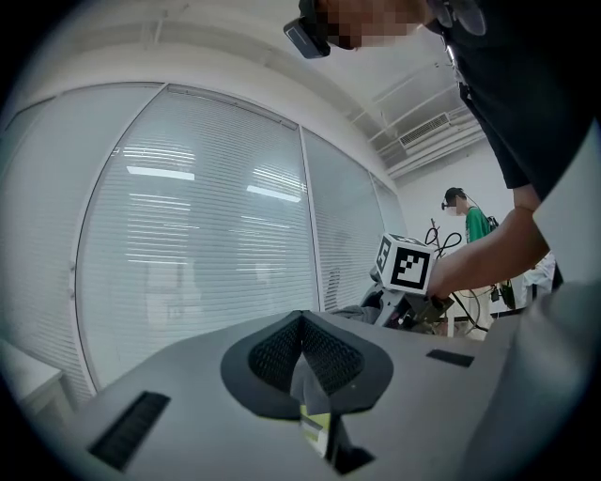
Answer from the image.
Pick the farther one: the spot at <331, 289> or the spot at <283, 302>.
The spot at <331, 289>.

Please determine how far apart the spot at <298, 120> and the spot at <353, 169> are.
About 0.717m.

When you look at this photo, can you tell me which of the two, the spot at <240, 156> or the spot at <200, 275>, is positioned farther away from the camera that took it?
The spot at <240, 156>.

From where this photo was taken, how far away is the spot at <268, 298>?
About 0.578m.

